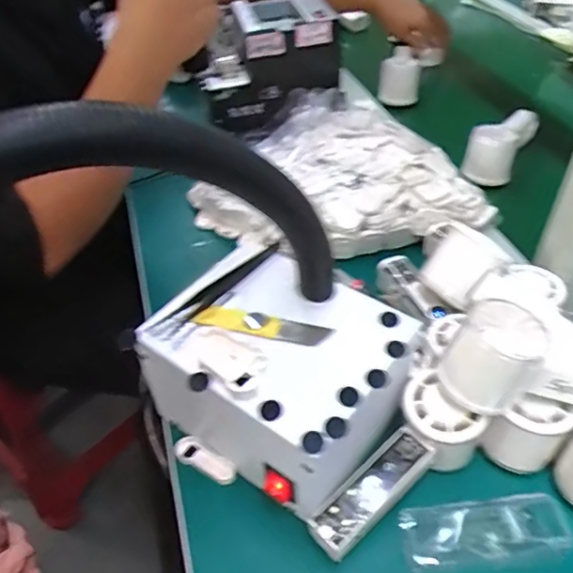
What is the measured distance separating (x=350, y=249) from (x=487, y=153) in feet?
0.81

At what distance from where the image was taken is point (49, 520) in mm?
1168

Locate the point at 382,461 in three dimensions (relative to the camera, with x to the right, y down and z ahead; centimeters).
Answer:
(6.6, 12.1, 37.5)

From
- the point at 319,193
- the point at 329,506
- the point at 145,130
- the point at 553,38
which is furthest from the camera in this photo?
the point at 553,38

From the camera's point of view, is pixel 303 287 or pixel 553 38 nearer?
pixel 303 287

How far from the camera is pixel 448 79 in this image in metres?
1.01

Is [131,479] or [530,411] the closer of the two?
[530,411]

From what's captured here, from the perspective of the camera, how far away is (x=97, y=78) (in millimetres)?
523

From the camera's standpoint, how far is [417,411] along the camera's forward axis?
381mm

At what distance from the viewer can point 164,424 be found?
44.4cm

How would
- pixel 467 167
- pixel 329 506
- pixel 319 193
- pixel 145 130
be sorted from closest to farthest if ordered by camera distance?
1. pixel 145 130
2. pixel 329 506
3. pixel 319 193
4. pixel 467 167

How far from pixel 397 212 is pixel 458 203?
0.293 ft

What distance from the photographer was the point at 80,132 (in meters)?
0.23

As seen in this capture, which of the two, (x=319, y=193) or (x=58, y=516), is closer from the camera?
(x=319, y=193)

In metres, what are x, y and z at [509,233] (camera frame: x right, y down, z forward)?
(0.292, -0.069, 0.711)

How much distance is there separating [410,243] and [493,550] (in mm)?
316

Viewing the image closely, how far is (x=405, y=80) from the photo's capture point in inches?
32.66

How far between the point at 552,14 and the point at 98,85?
0.97 m

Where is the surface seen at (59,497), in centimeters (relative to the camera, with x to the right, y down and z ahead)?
(-48.9, 45.5, 117.2)

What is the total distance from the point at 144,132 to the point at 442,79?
0.88m

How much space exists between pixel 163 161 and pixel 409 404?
0.23 meters

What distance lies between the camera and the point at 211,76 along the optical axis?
2.501ft

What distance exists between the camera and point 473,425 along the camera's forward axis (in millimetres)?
370
